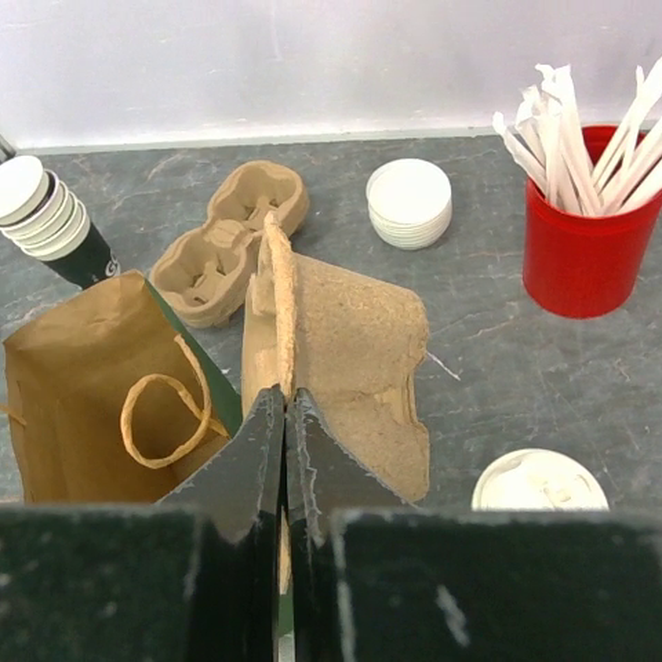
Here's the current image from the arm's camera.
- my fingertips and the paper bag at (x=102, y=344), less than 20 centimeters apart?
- No
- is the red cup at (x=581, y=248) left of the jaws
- No
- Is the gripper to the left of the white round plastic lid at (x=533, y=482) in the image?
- Yes
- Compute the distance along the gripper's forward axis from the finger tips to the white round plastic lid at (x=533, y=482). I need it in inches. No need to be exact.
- 4 inches
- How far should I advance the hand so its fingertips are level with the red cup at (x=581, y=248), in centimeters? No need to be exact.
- 29 centimeters
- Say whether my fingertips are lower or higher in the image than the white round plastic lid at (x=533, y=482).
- Higher
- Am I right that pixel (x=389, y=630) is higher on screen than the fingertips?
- No
